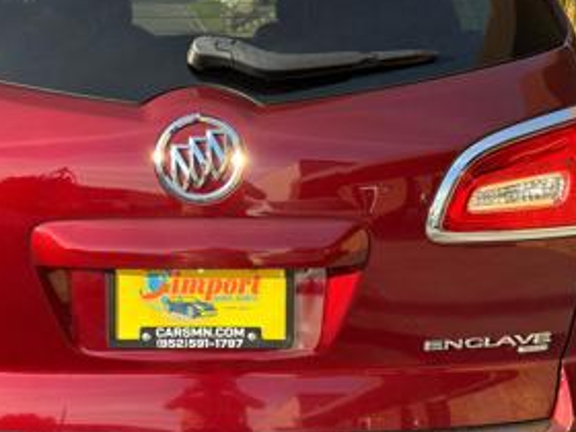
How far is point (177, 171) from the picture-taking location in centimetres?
185

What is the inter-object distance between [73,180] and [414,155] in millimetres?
640

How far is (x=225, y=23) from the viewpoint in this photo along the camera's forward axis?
2092mm

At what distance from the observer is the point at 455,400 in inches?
78.3

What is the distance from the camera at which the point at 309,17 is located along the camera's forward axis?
2.05 m

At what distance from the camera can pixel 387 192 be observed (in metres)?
1.92

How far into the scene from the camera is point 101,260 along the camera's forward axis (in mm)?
1880

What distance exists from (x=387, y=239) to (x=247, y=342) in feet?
1.08

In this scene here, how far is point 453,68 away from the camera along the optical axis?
2015mm

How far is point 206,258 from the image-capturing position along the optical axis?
1.87 metres

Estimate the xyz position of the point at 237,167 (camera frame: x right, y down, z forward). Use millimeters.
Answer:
(-93, -89, 1863)

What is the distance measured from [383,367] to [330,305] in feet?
0.53

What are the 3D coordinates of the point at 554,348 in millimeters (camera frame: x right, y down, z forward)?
(526, 263, 2056)

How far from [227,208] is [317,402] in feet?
1.34

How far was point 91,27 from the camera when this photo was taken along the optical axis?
199 cm

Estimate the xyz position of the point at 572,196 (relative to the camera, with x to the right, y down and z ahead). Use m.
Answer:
(0.55, -0.04, 2.02)

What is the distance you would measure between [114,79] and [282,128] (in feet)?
1.11

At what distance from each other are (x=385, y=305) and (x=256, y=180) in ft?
1.14
